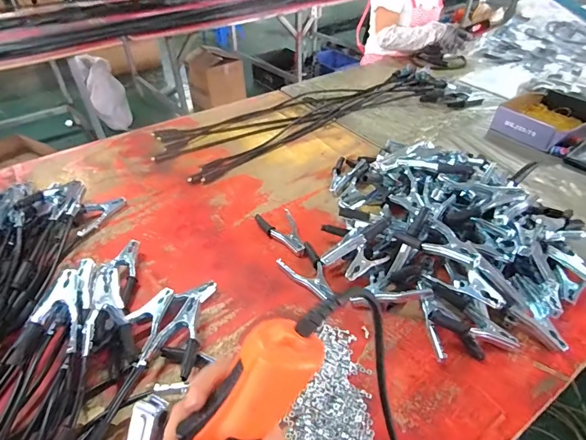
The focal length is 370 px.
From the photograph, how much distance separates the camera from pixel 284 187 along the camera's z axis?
962mm

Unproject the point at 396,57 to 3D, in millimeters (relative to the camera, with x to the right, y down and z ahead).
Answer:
(501, -788, 1849)

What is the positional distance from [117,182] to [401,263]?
2.545 feet

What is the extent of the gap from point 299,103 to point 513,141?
70.0 centimetres

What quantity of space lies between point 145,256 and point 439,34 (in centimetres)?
160.9

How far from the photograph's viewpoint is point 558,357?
584 mm

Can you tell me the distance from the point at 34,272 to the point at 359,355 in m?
0.625

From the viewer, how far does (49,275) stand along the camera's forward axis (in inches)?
28.08

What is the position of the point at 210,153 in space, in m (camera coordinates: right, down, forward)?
(-0.246, -0.194, 1.101)

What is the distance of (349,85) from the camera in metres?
1.477

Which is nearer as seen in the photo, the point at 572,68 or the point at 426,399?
the point at 426,399

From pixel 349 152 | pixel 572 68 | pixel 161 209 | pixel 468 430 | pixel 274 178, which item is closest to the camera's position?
pixel 468 430

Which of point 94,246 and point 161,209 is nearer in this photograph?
point 94,246

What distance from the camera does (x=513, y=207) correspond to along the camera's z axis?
69.6 centimetres

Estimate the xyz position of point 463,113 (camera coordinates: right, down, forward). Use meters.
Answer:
(0.577, -0.359, 1.286)

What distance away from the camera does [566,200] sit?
91.2 cm

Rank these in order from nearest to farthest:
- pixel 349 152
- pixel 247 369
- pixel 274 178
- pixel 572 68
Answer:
1. pixel 247 369
2. pixel 274 178
3. pixel 349 152
4. pixel 572 68

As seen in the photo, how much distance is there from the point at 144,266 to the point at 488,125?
1112 mm

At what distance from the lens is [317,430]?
490 millimetres

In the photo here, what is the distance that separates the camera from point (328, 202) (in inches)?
35.96

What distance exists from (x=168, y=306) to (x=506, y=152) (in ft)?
3.351

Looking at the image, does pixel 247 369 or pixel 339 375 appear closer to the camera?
pixel 247 369

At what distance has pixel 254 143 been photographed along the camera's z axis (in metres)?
1.152
